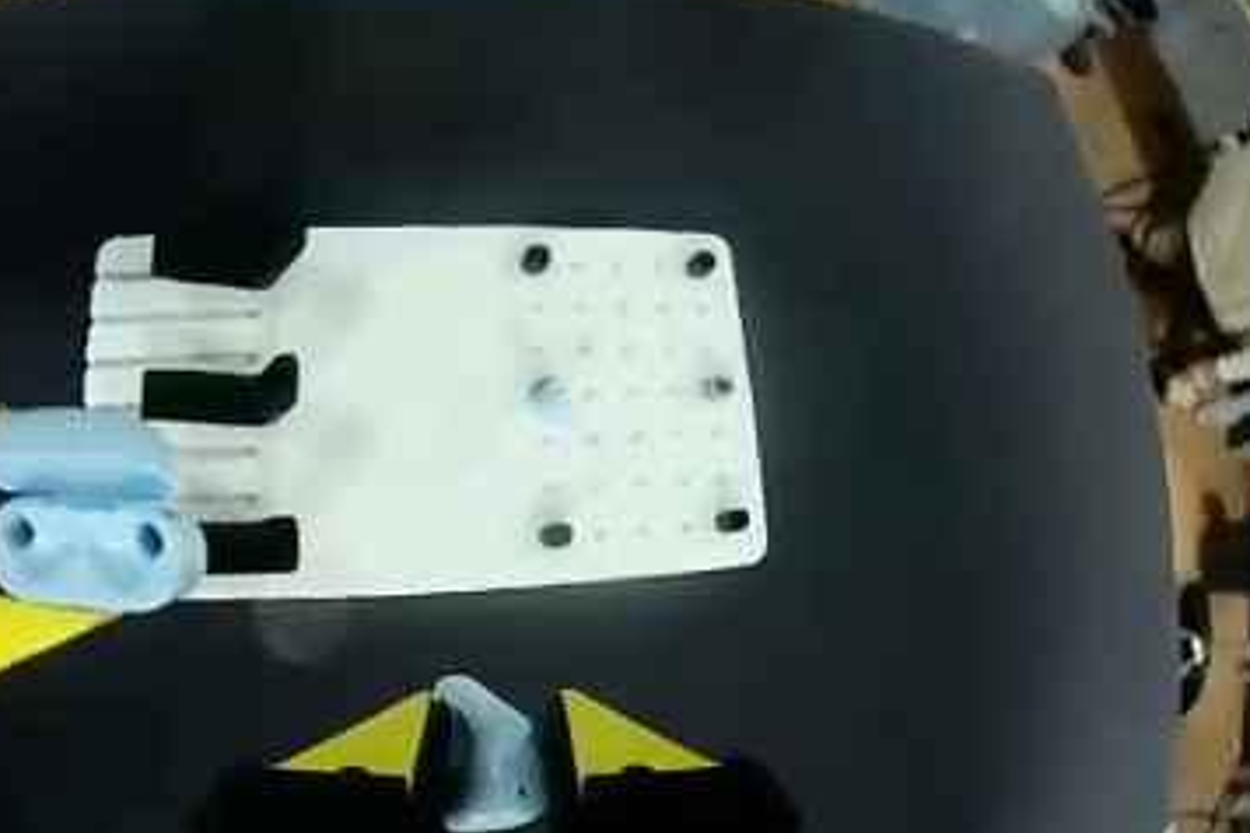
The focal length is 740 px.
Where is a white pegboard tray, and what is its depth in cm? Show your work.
Pixel: (512, 390)
Opposite edges: (416, 228), (430, 592)
Apparent size = √((430 - 416)² + (592 - 228)²) = 364 px
True size ≈ 15.6 cm
Depth = focal length · true size / apparent size = 740 · 15.6 / 364 = 31.7 cm
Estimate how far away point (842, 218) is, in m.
0.368
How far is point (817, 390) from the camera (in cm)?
34.5
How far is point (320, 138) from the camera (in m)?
0.322
